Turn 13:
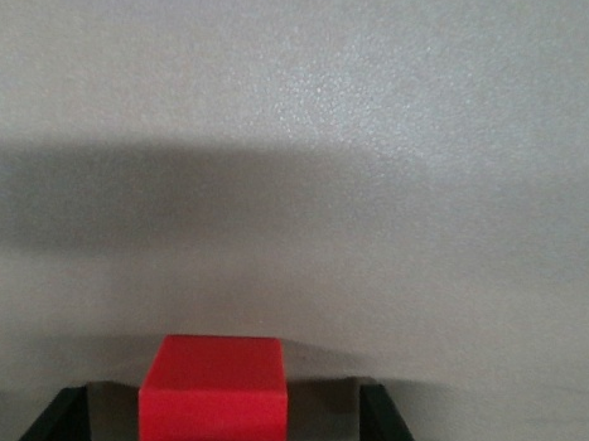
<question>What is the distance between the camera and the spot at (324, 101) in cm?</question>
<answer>13.3</answer>
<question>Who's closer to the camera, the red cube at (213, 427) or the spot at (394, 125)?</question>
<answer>red cube at (213, 427)</answer>
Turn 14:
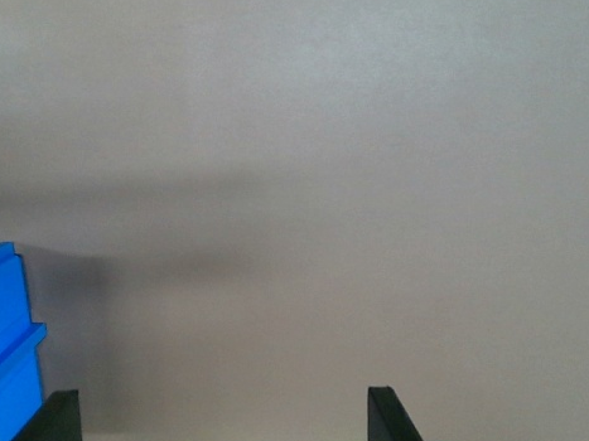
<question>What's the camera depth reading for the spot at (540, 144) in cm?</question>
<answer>58.8</answer>
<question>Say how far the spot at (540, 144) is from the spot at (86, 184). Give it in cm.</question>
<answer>54.8</answer>
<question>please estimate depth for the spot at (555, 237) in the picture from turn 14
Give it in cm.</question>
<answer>61.7</answer>
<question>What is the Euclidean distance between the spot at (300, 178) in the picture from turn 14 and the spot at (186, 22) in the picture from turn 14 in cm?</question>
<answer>22.4</answer>
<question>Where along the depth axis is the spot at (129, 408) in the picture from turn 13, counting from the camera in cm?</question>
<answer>14.3</answer>
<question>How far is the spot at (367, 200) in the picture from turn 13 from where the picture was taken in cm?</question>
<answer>13.8</answer>
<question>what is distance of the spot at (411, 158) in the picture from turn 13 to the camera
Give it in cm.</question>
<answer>13.7</answer>
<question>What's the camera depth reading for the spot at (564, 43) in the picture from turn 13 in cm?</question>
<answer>13.5</answer>
